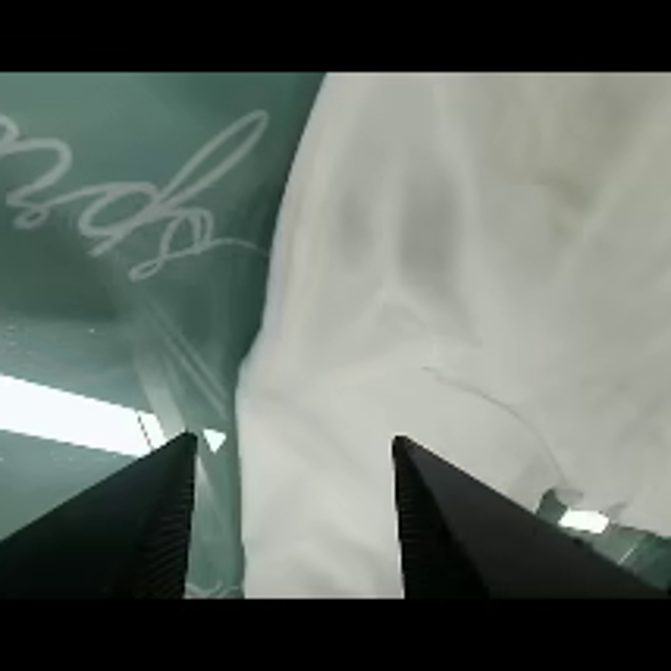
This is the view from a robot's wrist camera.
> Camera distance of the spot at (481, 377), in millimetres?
Maybe 288 millimetres.
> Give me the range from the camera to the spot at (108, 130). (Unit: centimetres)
The spot at (108, 130) sits about 13.8 centimetres away.
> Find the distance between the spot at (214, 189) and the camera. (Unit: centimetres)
The camera is 16.1 centimetres from the spot at (214, 189).
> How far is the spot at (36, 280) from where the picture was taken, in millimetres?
147 millimetres from the camera.
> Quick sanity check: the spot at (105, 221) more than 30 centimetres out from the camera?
no
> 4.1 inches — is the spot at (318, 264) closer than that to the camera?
no
